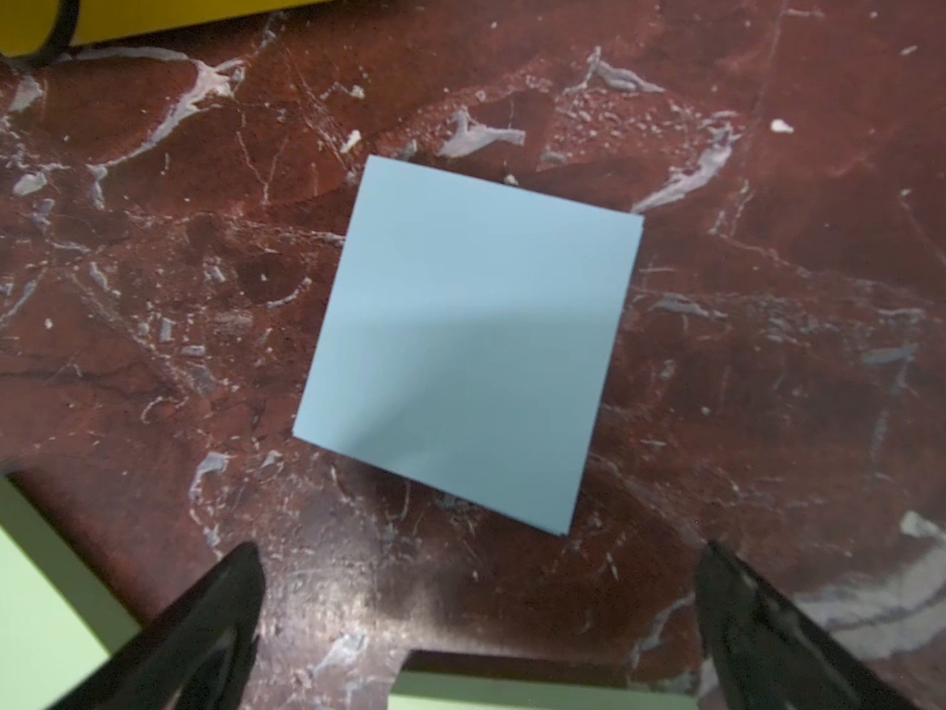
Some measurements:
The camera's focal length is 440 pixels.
- the blue sticky note at <463, 351> range from camera: 0.117 m
- width of the blue sticky note at <463, 351>: 0.077 m
